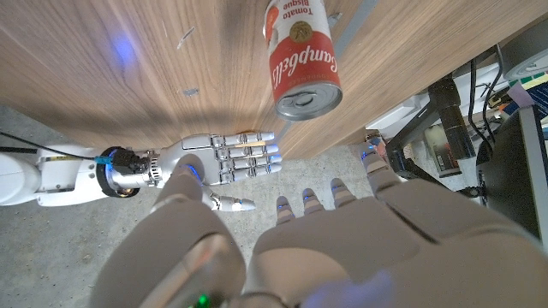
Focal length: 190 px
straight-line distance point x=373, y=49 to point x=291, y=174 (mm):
637
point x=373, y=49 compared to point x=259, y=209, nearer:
point x=373, y=49
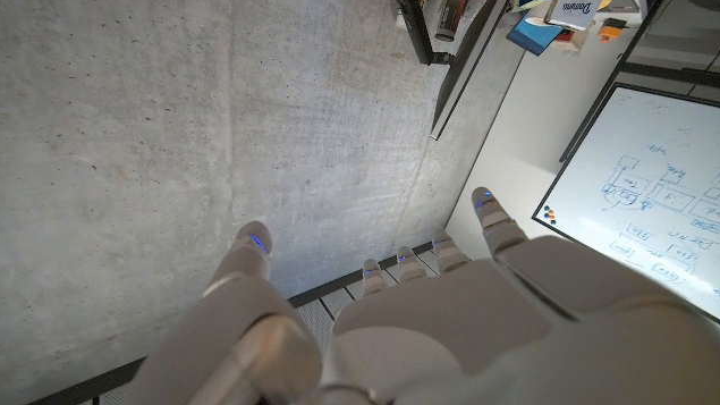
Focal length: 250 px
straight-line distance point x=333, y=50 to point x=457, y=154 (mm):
1316
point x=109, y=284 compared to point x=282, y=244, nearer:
point x=109, y=284
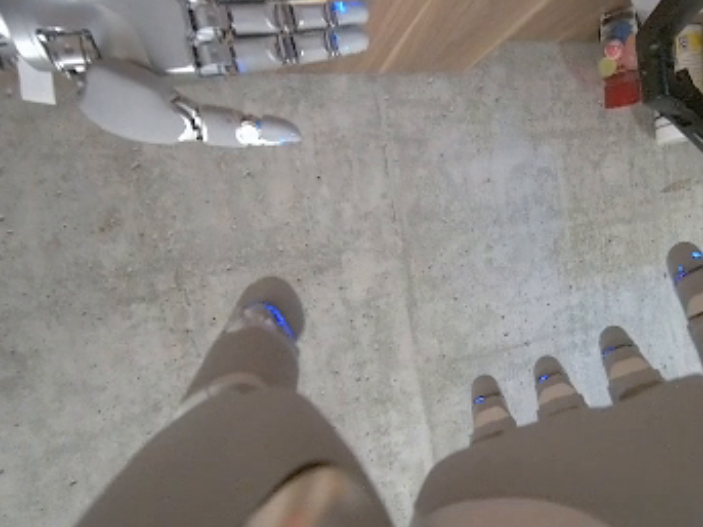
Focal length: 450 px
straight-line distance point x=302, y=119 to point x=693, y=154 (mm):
913
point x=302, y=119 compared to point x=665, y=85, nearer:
point x=665, y=85
